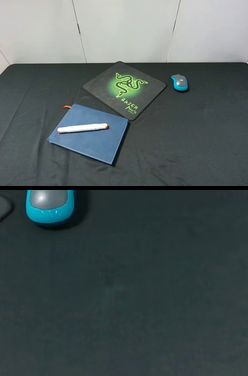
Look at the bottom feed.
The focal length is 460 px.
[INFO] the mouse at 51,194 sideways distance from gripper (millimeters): left 65
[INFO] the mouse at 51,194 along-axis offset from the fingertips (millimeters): 379
